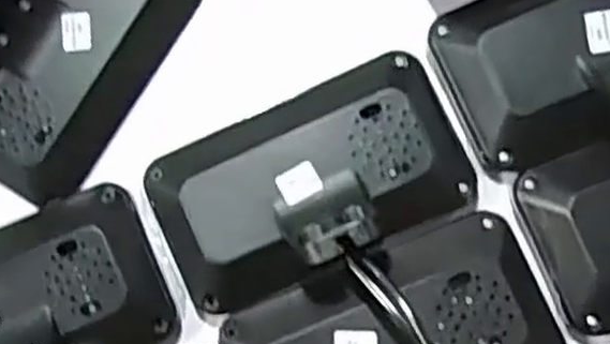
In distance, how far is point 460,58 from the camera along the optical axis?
43.2 centimetres

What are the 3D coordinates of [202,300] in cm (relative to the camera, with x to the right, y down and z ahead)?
(-5.4, 6.8, 41.5)

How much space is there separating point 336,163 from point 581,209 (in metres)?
0.123

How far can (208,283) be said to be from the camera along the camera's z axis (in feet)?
1.356

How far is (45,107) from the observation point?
0.430 meters

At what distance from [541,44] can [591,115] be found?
0.143 ft

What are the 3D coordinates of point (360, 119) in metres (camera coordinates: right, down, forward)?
(0.028, -0.026, 0.417)

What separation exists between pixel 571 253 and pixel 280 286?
0.480ft

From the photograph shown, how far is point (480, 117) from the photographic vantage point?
1.400 ft

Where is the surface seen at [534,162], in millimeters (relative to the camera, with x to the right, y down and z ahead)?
(118, -4, 428)

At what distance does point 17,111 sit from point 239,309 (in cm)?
16.2

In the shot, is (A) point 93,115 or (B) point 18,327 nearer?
(B) point 18,327

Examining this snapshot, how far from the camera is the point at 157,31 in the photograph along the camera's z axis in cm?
45.2

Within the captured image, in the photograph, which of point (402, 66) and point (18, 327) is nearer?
point (18, 327)

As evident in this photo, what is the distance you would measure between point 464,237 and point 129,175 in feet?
0.618

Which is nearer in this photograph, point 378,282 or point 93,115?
point 378,282

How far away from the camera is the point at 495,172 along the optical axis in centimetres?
43.4

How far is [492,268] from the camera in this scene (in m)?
0.403

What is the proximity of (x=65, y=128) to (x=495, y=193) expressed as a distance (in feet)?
0.768

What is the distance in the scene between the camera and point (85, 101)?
1.433 ft

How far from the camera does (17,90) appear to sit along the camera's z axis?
1.410 feet
